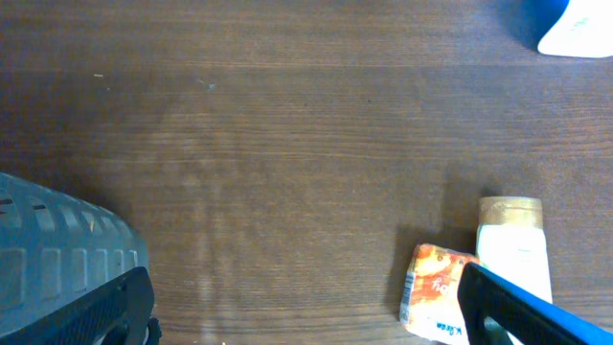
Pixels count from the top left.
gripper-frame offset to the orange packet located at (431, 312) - Right 4.1 in, then down 5.9 in, then forward 4.4 in.
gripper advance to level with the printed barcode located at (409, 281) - 5.4 in.
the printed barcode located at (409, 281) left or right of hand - Right.
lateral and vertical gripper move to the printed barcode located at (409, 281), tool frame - Right 3.6 in, then down 5.4 in.
